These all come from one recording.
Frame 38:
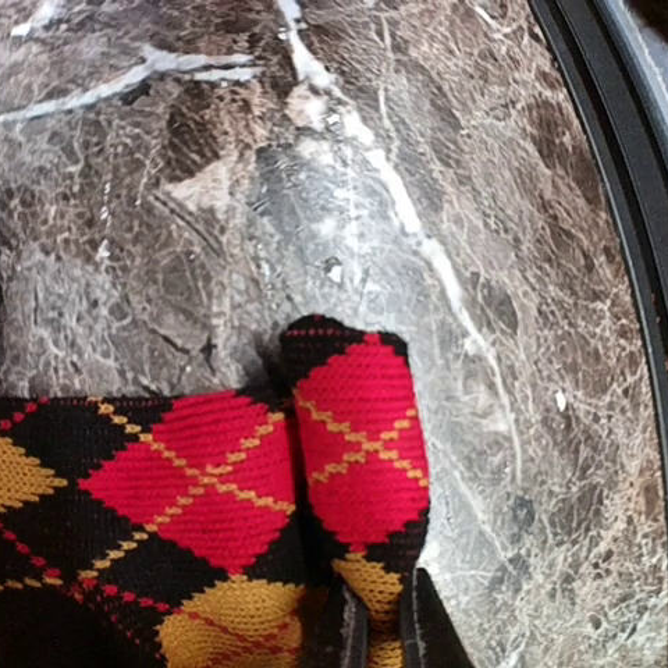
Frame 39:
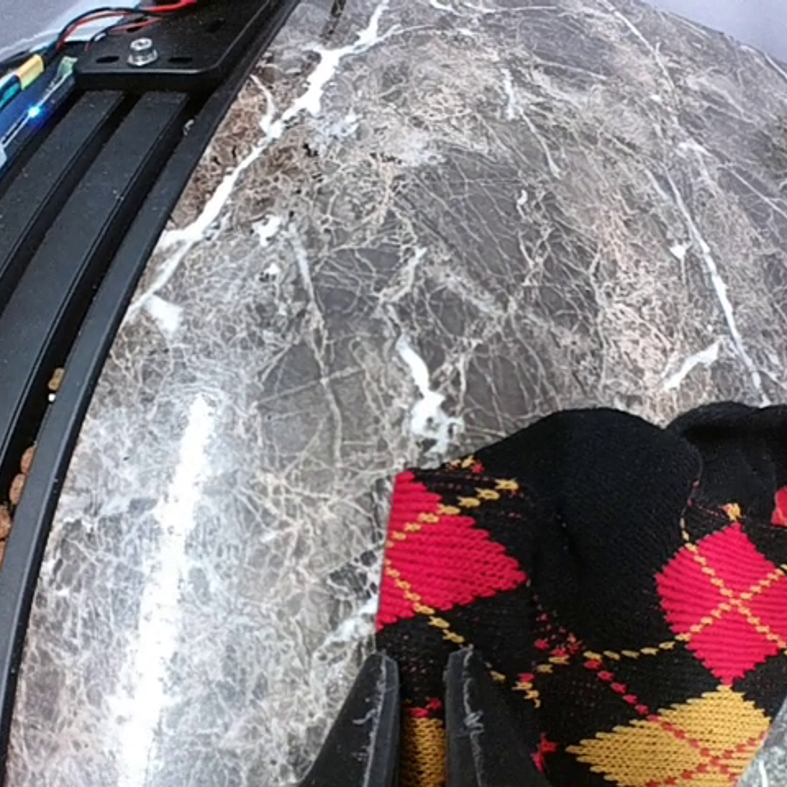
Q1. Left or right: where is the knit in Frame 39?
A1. right

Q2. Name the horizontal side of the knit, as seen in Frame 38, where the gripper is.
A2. right

